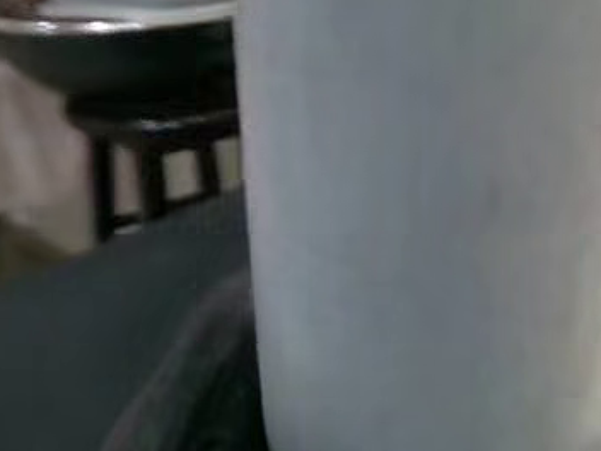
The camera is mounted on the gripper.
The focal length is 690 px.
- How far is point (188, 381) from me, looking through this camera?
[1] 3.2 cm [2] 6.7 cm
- 2
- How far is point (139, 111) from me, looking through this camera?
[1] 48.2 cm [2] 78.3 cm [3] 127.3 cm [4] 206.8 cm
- 2
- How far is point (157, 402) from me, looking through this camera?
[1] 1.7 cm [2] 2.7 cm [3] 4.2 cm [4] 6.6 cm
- 4
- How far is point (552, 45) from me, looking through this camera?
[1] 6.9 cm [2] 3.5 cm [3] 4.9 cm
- 3
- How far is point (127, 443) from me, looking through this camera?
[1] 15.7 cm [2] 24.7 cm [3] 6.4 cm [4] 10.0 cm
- 3
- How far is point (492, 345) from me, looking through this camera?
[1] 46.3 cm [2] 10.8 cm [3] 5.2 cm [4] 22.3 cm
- 3
